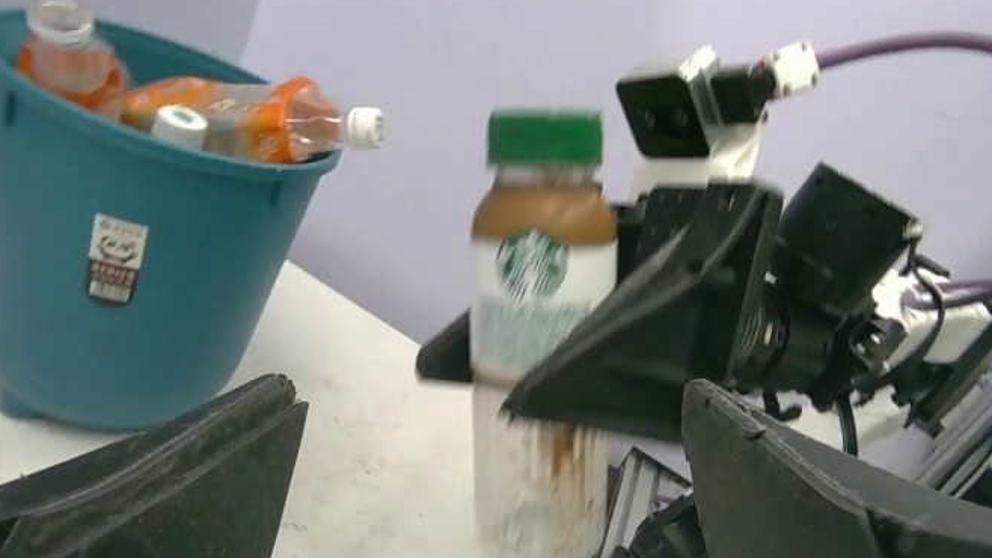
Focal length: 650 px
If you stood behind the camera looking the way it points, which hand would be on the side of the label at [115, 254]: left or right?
left
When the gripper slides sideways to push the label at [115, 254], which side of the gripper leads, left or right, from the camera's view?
left
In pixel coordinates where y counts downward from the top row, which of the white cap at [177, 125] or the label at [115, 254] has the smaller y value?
the white cap
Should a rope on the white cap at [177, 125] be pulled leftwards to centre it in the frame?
no
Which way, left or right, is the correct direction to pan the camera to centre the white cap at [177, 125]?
left
